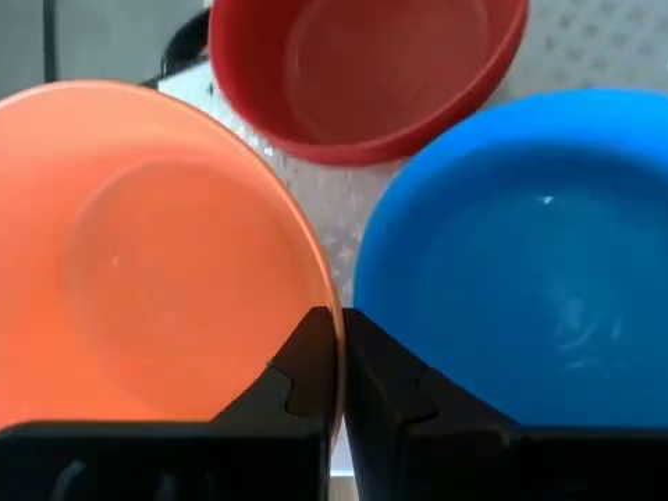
(1) What distance is the spot at x=185, y=316 from the camera at? A rough figure will do.
Solution: about 141 millimetres
(2) Distance of the spot at x=372, y=355 from the lens? A rough figure will do.
Solution: about 80 millimetres
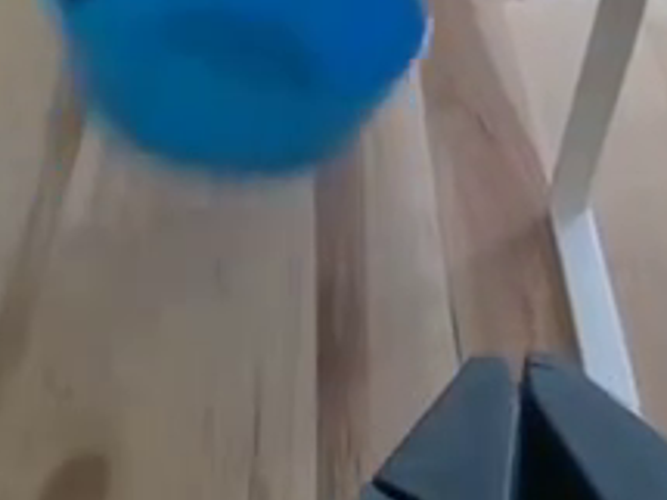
(3) What distance is the spot at x=38, y=324 from the camera at? A rough figure will do.
Solution: about 322 millimetres
(4) Distance of the spot at x=665, y=411 from the lens? A rough figure will do.
Solution: about 303 millimetres
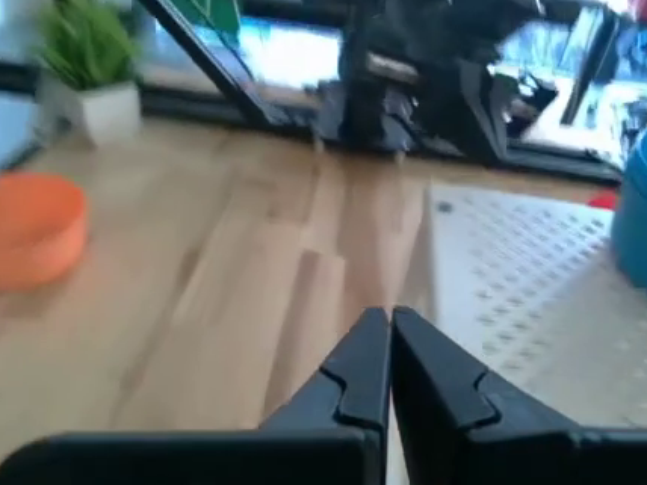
(5) What distance is the spot at x=399, y=256 from the camera at? A rough figure will do.
Solution: about 483 millimetres
(6) Distance of the spot at x=407, y=324 from the lens? A rough figure will do.
Solution: about 92 millimetres
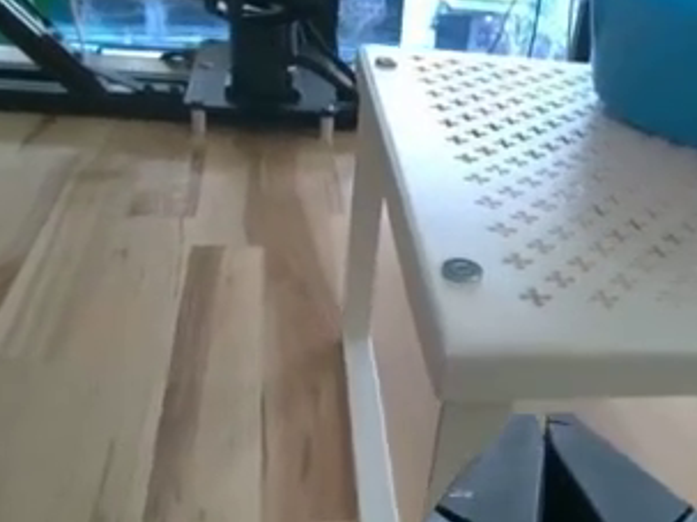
(7) What distance is the spot at x=691, y=63 from the camera at? A rough figure will do.
Solution: about 245 millimetres
(8) Distance of the spot at x=203, y=320 from the lens? A rough figure will do.
Solution: about 415 millimetres
